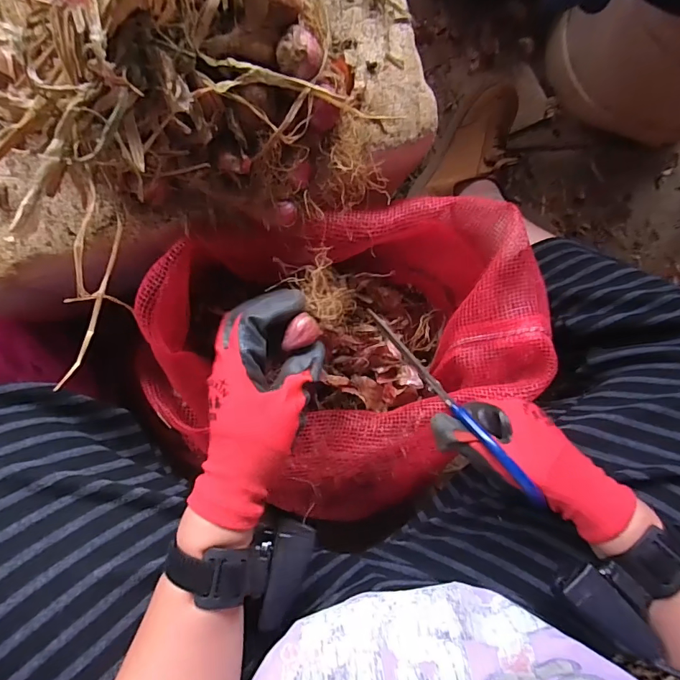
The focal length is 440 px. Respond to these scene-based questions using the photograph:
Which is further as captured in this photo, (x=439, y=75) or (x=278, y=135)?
(x=439, y=75)

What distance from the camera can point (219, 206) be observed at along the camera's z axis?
13.40 inches

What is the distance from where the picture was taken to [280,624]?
31.6 cm

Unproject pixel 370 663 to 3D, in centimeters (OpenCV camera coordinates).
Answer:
(2.0, 20.4, 26.9)

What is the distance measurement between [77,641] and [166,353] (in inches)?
8.22

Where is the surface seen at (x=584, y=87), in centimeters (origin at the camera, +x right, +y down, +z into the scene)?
(40.9, -41.9, 72.8)

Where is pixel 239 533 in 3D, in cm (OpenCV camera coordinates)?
(-6.8, 13.1, 29.4)

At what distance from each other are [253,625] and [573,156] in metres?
0.820

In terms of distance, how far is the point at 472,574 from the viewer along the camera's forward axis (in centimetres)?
38.3

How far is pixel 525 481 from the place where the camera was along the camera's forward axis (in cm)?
31.5

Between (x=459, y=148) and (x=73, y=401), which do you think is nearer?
(x=73, y=401)

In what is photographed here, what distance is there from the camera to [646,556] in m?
0.298

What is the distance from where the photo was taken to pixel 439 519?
420 mm

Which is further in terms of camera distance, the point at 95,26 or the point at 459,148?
the point at 459,148

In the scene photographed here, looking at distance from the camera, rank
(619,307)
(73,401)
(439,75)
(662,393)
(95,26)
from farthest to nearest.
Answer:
(439,75) → (619,307) → (662,393) → (73,401) → (95,26)

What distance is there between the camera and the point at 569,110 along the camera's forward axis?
768mm

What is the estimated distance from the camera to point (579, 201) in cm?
76.3

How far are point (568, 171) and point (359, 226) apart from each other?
1.760 ft

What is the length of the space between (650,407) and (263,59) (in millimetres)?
444

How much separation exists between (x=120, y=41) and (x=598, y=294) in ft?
1.643

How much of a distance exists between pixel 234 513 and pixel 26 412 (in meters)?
0.211

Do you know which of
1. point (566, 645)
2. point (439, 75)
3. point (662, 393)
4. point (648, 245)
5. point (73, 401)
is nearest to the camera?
point (566, 645)

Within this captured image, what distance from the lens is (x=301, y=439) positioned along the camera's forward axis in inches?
16.60
